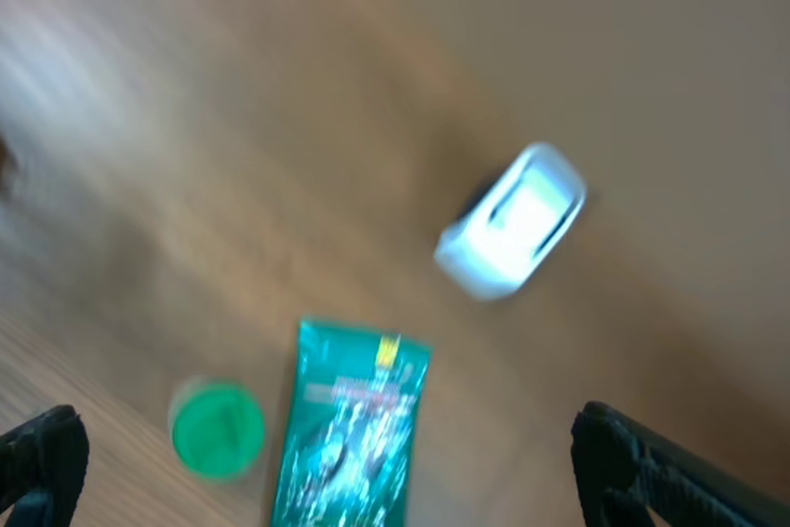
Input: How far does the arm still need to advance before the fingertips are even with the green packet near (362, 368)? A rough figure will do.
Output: 29 cm from the fingertips.
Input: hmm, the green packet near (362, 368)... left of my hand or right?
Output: That's right.
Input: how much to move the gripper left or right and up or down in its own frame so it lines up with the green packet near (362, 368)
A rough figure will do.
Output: You'd move 3 cm to the right and 21 cm down.
